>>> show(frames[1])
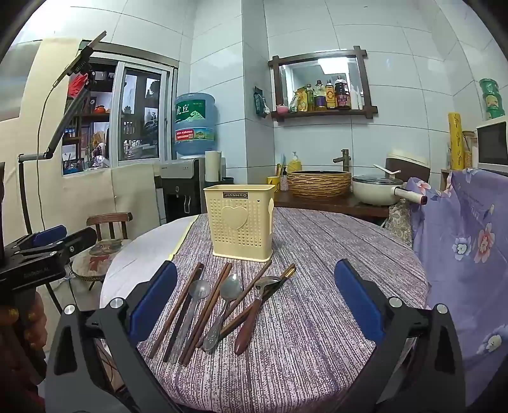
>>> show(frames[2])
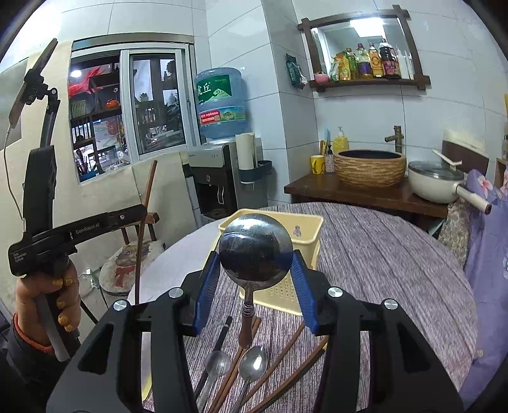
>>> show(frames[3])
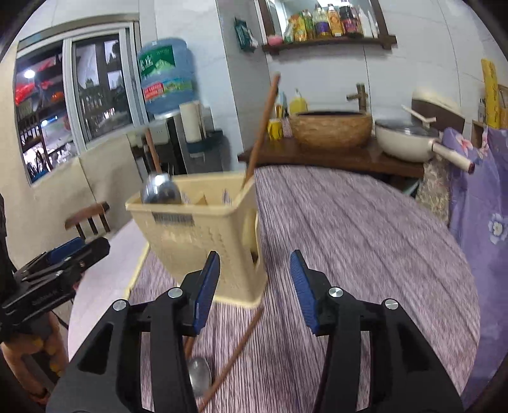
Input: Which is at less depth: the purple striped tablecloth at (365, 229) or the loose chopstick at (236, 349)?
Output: the loose chopstick
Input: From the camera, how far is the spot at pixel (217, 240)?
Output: approx. 6.5 in
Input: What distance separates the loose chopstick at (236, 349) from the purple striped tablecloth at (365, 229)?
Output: approx. 11.3 in
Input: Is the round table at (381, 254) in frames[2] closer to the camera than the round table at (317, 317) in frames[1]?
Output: nope
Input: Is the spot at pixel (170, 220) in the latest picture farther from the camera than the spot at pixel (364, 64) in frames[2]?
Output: nope
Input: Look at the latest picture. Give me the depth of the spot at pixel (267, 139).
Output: approx. 41.1 in
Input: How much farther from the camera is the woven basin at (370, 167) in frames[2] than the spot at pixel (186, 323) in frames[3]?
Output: 24.3 in
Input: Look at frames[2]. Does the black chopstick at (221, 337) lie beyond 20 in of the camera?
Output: nope
